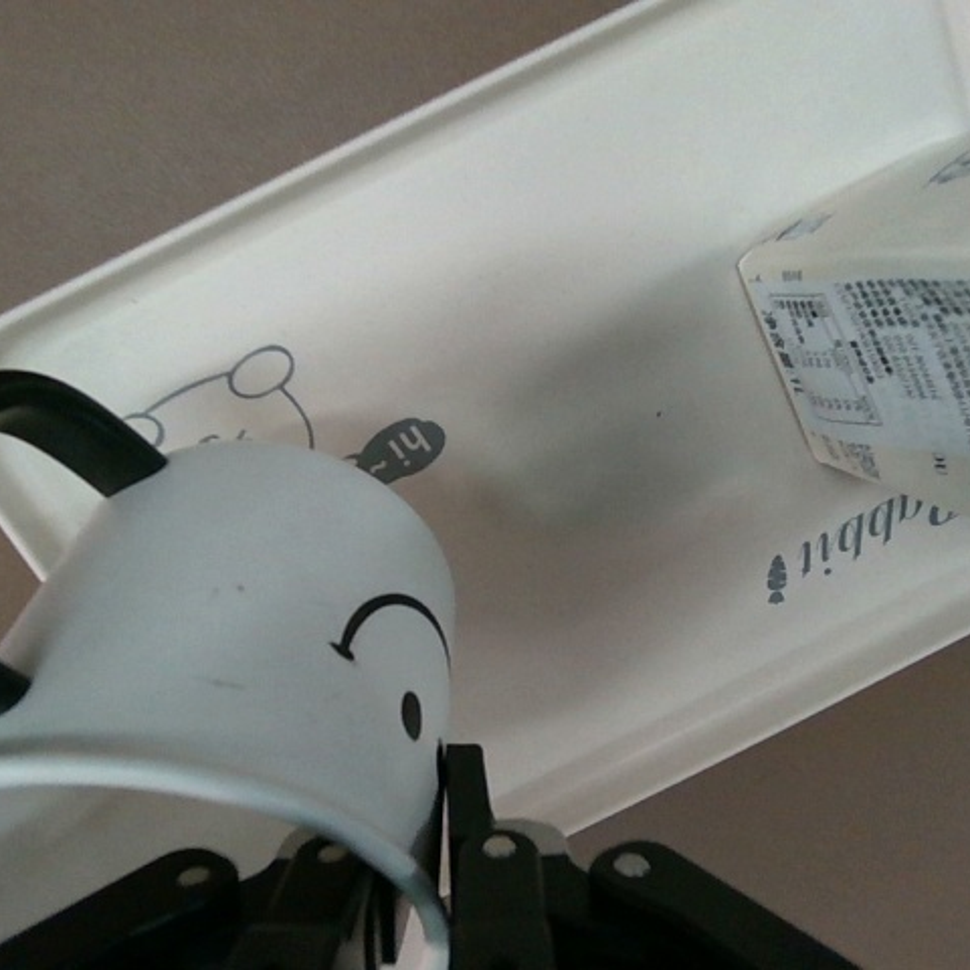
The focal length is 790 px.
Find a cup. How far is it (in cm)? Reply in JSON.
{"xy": [221, 682], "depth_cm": 11.1}
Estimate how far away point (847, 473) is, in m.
0.25
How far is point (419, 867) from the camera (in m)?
0.12
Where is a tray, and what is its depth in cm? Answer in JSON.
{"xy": [486, 304], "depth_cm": 22.3}
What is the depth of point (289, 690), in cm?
11.5
